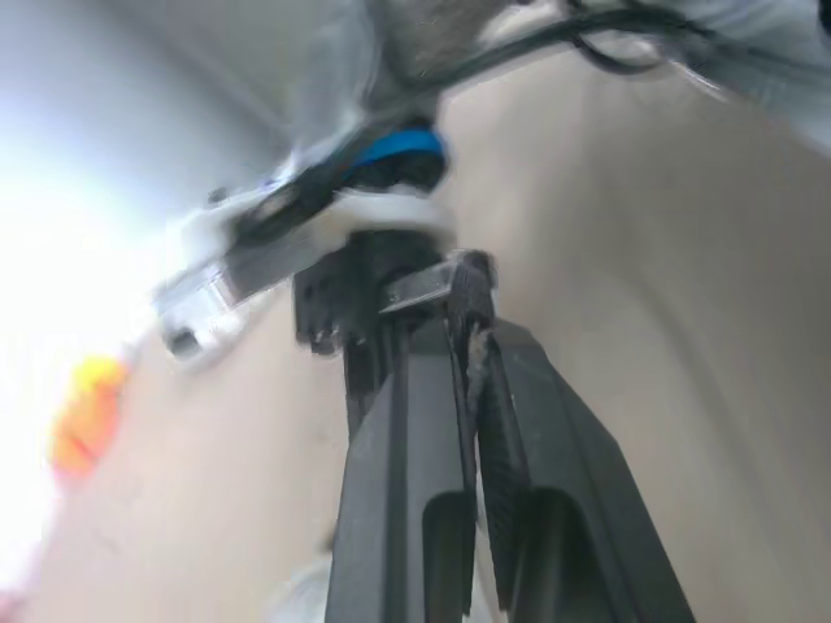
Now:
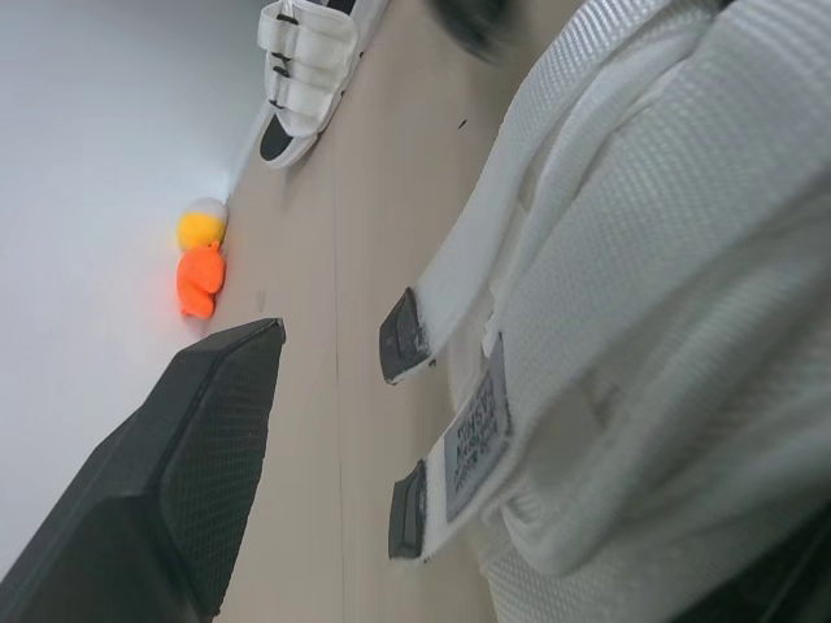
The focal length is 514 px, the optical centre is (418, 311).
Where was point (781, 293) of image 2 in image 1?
out of view
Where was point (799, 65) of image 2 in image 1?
out of view
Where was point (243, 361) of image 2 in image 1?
on the gripper
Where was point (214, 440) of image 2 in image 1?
on the gripper
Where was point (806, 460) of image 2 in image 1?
out of view
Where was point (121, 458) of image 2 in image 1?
on the gripper
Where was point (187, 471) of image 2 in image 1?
on the gripper
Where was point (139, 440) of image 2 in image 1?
on the gripper
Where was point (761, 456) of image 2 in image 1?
out of view
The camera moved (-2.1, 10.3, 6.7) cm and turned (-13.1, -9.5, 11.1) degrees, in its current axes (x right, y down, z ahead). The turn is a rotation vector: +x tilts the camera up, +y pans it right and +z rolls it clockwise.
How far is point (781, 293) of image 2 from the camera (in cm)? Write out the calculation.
Match in image 1: out of view, so can't triangulate
Depth by eye ≈ 6.0 cm
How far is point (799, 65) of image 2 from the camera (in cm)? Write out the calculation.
Match in image 1: out of view, so can't triangulate
Depth by eye ≈ 6.0 cm
